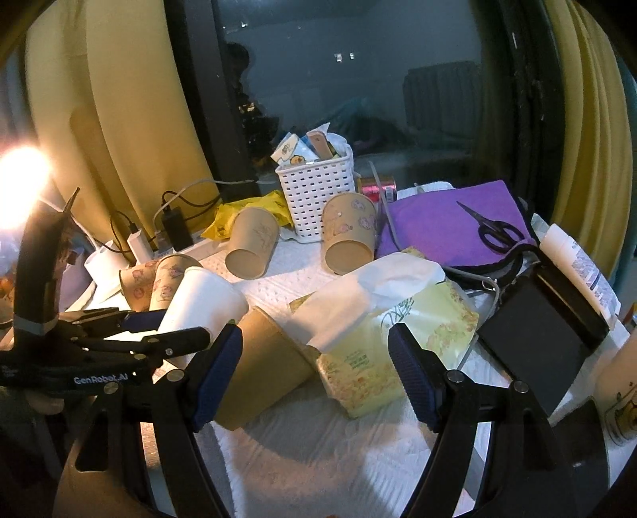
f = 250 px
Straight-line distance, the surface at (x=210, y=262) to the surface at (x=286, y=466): 32 cm.
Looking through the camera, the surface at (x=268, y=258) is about 32 cm away.
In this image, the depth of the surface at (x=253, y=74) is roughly 35 cm.
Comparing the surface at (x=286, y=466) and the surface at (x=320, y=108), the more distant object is the surface at (x=320, y=108).
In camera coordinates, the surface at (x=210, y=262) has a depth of 37 cm.
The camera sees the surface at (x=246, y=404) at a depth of 15 cm.
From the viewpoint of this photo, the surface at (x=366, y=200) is 30 cm away.
